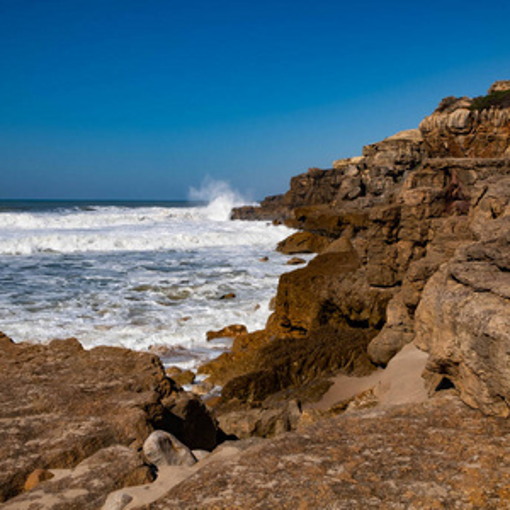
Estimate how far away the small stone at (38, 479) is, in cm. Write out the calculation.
Edge pixels: (22, 490), (53, 474)
Real span: about 23.8 cm
Apparent span = sqrt((53 - 22)^2 + (490 - 474)^2) = 35 px
Focal length: about 490 px
Distance = focal length * real span / apparent span = 490 * 23.8 / 35 = 333.2 cm
